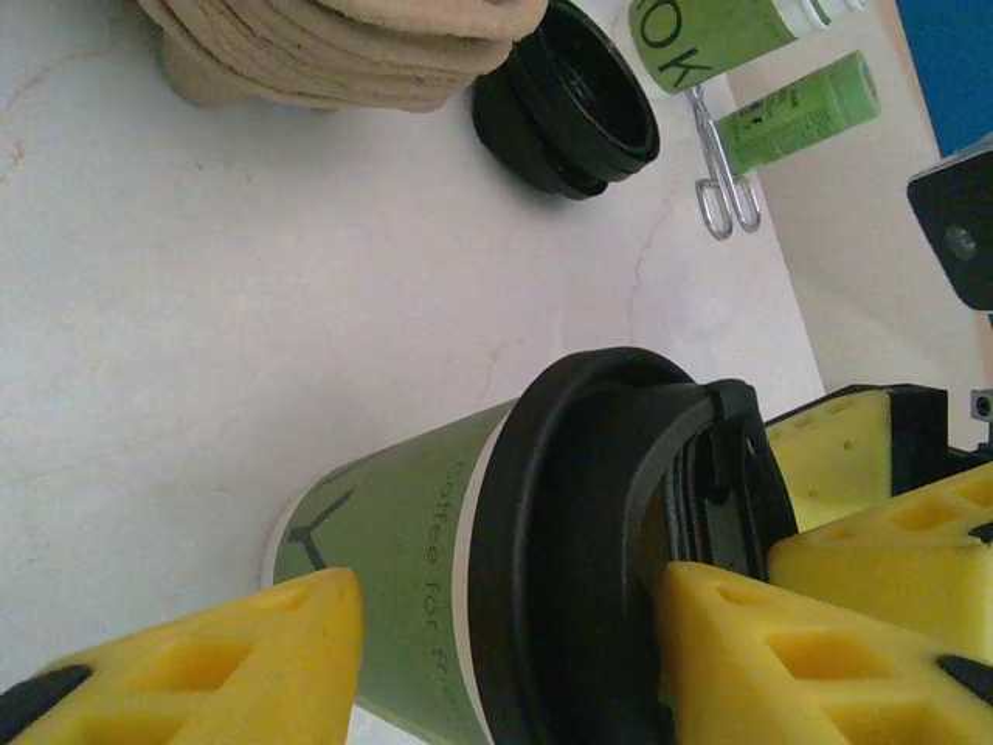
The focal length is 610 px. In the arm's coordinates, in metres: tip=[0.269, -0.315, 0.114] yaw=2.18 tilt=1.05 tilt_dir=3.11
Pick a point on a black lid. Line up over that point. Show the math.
Black lid: pixel (612, 435)
Going straight down, the gripper lands at: (507, 598)
Gap right in the picture ≈ 0.005 m
Gap up in the picture ≈ 0.023 m
Picture right, in the arm's axes = (cos(yaw), sin(yaw)) = (cos(2.18), sin(2.18)) = (-0.572, 0.820)
Picture up, in the arm's axes = (-sin(yaw), cos(yaw)) = (-0.820, -0.572)
Move = gap right × picture right + gap up × picture up = 0.005 × (-0.572, 0.820) + 0.023 × (-0.820, -0.572) = (-0.022, -0.009) m
New position = tip + move = (0.269, -0.315) + (-0.022, -0.009) = (0.247, -0.324) m
Length of the move = √((-0.022)² + (-0.009)²) = 0.024 m
Lined up before moving (within 0.02 m)? 0.024 ≥ 0.02, so no
